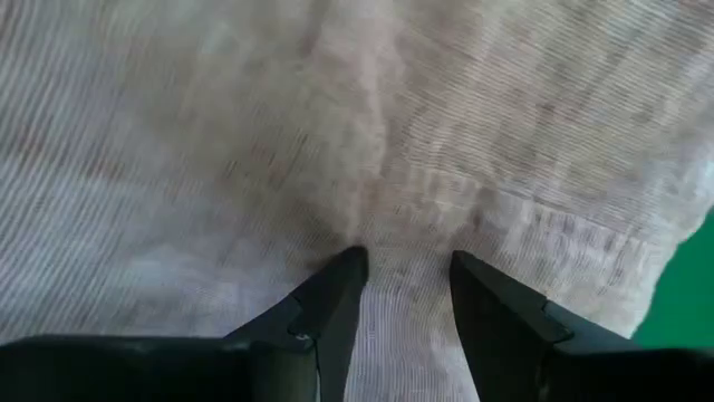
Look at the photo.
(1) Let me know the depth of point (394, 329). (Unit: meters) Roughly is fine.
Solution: 0.11 m.
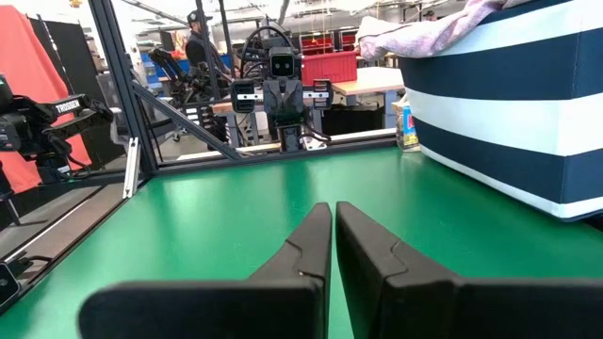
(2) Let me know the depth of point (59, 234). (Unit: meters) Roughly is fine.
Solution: 0.54 m.
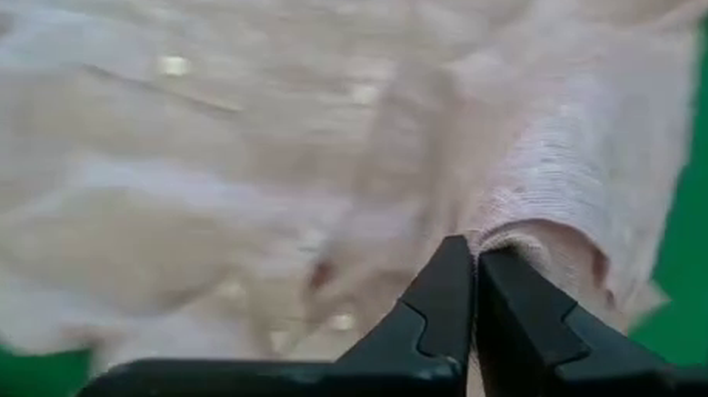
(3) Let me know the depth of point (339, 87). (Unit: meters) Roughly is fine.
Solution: 0.32 m.
